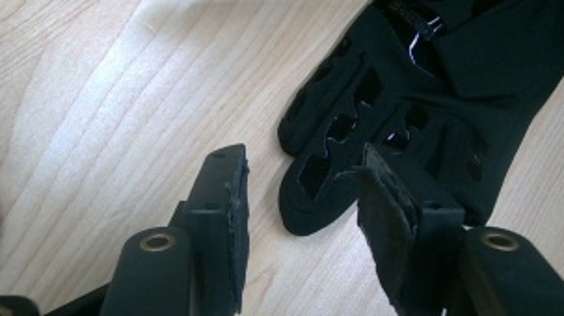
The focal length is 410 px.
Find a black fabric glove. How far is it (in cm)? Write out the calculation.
Location: (434, 80)
Edge pixels: (340, 39), (522, 138)
Size in pixels = √((522 - 340)² + (138 - 39)²) = 207 px
Physical size ≈ 9.7 cm
Distance = focal length × physical size / size in pixels = 410 × 9.7 / 207 = 19.2 cm
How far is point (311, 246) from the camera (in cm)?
17.2
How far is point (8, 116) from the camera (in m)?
0.164
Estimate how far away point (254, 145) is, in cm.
17.8
